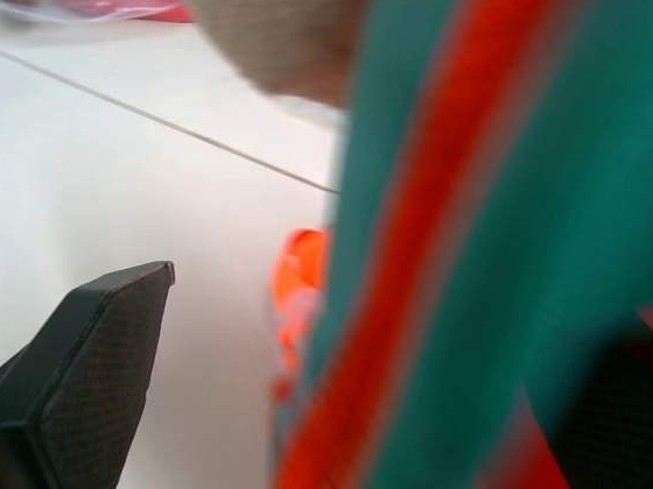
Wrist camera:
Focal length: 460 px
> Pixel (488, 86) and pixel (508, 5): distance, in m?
0.01 metres
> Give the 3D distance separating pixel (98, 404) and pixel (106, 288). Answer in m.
0.02 metres
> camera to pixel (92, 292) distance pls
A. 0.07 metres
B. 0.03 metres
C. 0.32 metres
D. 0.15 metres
A
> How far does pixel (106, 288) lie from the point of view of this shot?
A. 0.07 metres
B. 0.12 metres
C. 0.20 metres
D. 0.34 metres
A
